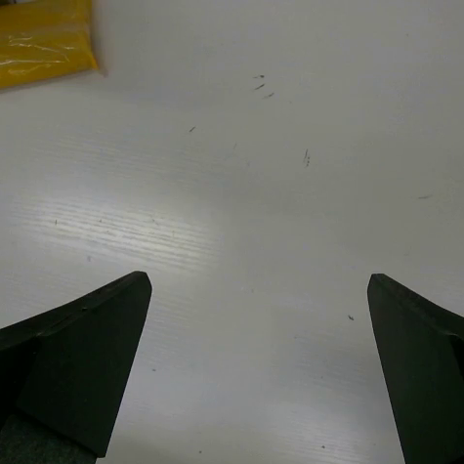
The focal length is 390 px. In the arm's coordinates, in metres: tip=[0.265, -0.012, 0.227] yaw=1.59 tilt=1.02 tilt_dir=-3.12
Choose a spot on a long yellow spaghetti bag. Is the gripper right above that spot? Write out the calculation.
Long yellow spaghetti bag: pixel (21, 43)
Going straight down, the gripper lands at: (268, 286)
Error right in the picture ≈ -0.239 m
Error up in the picture ≈ 0.230 m
Picture right, in the arm's axes = (cos(yaw), sin(yaw)) = (cos(1.59), sin(1.59)) = (-0.019, 1.000)
Picture up, in the arm's axes = (-sin(yaw), cos(yaw)) = (-1.000, -0.019)
Move = error right × picture right + error up × picture up = -0.239 × (-0.019, 1.000) + 0.230 × (-1.000, -0.019) = (-0.225, -0.243) m
New position = tip + move = (0.265, -0.012) + (-0.225, -0.243) = (0.040, -0.255) m
Length of the move = √((-0.225)² + (-0.243)²) = 0.331 m
Lined up (within 0.02 m)? 0.331 ≥ 0.02, so no
